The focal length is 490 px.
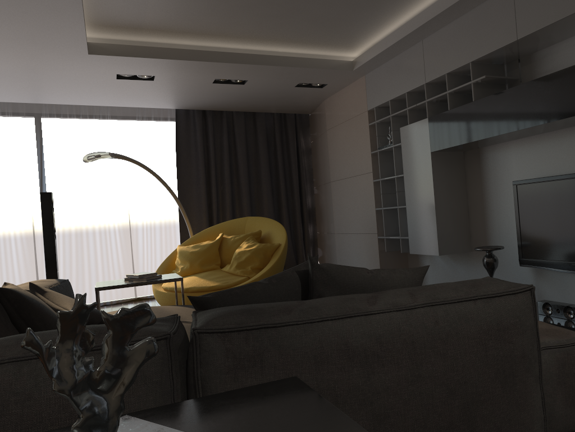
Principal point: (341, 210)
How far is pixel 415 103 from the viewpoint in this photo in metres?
4.91

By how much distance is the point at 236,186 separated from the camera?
7117 mm

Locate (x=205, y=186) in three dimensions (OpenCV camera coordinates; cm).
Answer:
(-186, -34, 675)

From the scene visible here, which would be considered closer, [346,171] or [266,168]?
[346,171]

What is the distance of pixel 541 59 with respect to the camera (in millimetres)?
3840

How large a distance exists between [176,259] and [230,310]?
14.4 ft

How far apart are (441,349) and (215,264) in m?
4.11

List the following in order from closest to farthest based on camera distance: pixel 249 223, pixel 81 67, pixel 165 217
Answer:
pixel 81 67
pixel 249 223
pixel 165 217

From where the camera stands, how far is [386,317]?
1.41m

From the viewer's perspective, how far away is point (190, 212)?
22.0 ft

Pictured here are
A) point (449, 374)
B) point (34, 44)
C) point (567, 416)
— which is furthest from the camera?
point (34, 44)

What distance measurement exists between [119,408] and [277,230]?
14.7 feet

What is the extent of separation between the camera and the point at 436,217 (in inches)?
180

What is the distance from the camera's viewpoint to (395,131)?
5174mm

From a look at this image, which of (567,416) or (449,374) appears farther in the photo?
(567,416)

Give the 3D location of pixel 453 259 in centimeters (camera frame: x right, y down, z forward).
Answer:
(113, 48, 499)

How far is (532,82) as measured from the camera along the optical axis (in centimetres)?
345

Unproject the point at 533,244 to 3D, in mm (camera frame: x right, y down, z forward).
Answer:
(1499, 264, 3859)

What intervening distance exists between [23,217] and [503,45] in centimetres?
573

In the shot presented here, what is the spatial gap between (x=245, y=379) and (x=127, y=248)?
5.93m

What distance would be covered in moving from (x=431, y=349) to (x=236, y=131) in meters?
6.08

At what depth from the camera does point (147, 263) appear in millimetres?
6734

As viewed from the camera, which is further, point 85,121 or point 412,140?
point 85,121
